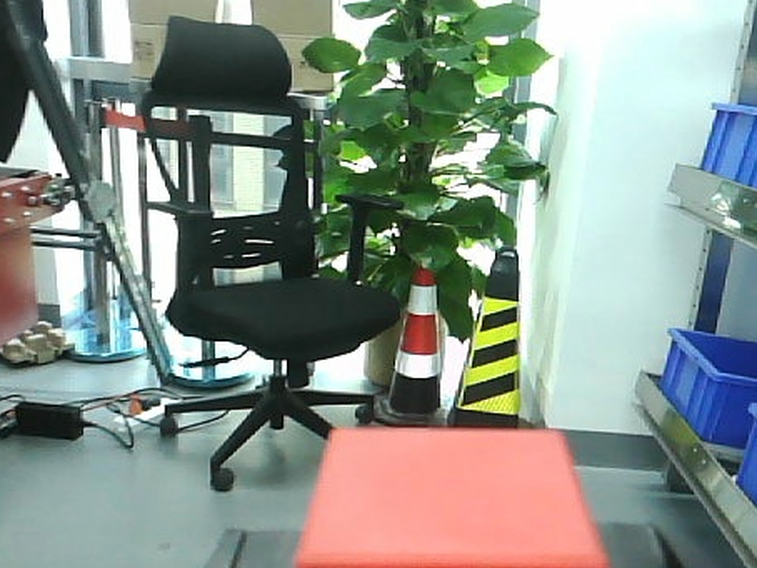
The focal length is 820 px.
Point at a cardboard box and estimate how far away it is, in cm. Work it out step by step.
Location: (287, 14)
Edges: (253, 12), (331, 16)
Size in the image = √((331 − 253)² + (16 − 12)²) = 78 px
Physical size ≈ 24.4 cm
Depth = focal length × physical size ÷ size in the image = 820 × 24.4 ÷ 78 = 256.5 cm
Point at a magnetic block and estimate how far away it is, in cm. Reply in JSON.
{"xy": [454, 560], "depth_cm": 8.0}
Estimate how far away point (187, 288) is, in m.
2.160
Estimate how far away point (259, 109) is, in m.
2.432
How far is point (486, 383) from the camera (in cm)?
243.4
